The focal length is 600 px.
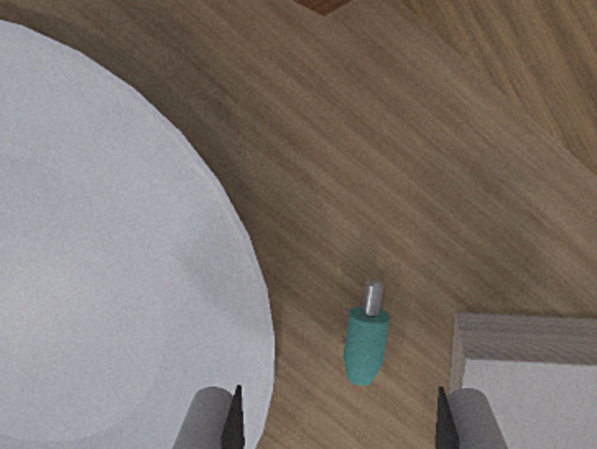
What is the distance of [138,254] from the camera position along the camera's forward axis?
18.9cm

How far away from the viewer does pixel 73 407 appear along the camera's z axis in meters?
0.210

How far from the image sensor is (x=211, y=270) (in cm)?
17.5

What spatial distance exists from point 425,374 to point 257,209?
0.247 feet

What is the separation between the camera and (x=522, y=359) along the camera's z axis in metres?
0.152

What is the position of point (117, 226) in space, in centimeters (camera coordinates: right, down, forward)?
(-5.6, 0.1, 18.8)

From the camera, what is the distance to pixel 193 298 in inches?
7.25

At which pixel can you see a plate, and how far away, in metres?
(56, 285), 0.197 metres

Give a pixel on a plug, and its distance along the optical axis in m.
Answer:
(365, 336), 0.175 m

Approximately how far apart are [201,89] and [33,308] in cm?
9.3

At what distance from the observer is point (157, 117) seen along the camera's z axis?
0.521ft

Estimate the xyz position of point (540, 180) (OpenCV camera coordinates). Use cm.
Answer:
(6.8, -1.3, 16.7)

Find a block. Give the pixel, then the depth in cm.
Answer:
[551, 405], 15.2 cm

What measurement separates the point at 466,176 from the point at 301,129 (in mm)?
49

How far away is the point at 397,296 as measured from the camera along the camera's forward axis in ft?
0.602

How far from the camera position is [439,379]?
18.9 centimetres
